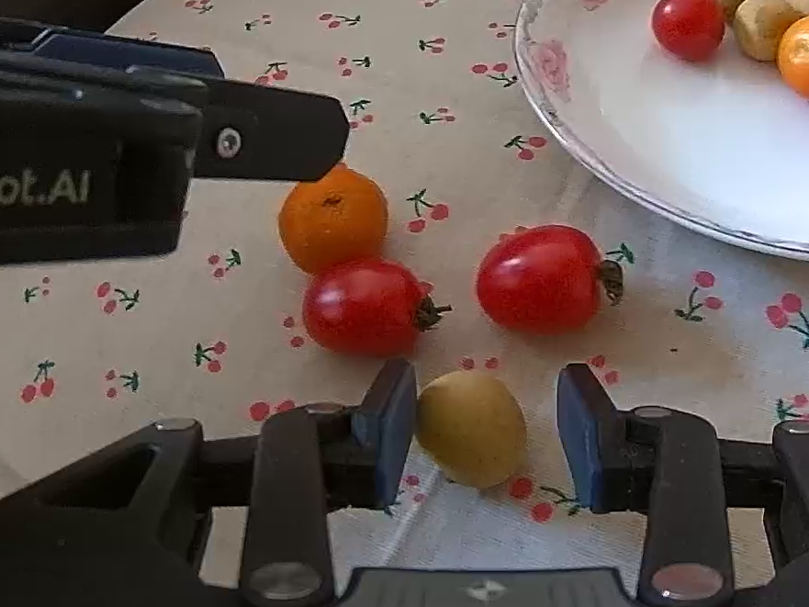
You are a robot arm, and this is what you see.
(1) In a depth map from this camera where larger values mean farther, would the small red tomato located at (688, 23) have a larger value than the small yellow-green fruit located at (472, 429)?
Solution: yes
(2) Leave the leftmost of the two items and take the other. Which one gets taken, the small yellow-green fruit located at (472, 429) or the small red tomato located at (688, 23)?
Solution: the small red tomato
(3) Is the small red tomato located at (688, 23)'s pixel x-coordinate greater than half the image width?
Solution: yes
